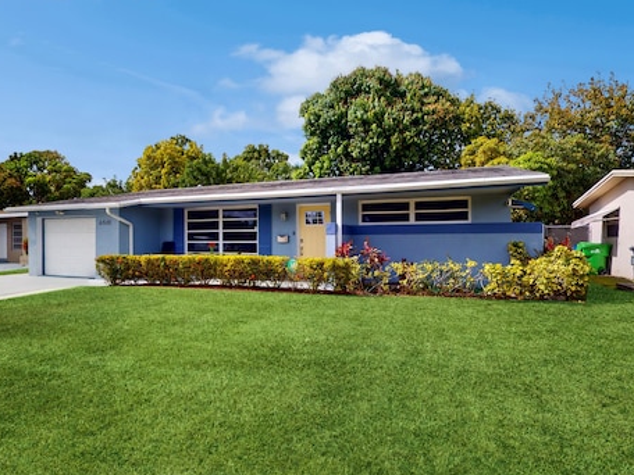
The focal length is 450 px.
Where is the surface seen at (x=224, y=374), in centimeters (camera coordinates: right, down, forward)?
(-97, 142, 459)

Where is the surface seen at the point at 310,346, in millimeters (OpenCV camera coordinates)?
(-96, 1373, 5661)

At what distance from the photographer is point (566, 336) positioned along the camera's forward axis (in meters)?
6.28

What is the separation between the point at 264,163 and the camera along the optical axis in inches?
1666

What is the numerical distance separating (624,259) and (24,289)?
18046 millimetres

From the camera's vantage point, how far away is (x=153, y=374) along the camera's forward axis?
14.9ft

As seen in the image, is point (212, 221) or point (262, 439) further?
point (212, 221)

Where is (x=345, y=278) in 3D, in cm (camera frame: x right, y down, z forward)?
(60, 91, 1007)

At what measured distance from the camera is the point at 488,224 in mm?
10846

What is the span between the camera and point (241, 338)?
600 centimetres

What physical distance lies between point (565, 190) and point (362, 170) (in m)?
9.79

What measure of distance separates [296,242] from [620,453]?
10942 mm

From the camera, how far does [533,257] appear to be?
1051cm

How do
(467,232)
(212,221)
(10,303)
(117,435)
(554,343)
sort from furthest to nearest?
1. (212,221)
2. (467,232)
3. (10,303)
4. (554,343)
5. (117,435)

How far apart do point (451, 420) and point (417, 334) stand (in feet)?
8.54

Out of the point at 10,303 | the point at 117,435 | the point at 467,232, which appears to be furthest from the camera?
the point at 467,232

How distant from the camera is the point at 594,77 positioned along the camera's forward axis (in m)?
26.9

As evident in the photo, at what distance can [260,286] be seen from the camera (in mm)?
10890

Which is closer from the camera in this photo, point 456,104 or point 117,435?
point 117,435

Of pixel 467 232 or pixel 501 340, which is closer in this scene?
pixel 501 340

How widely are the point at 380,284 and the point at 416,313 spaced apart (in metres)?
2.63

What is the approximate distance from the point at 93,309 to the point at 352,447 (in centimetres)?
652

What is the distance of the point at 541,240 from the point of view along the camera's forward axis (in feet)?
35.0
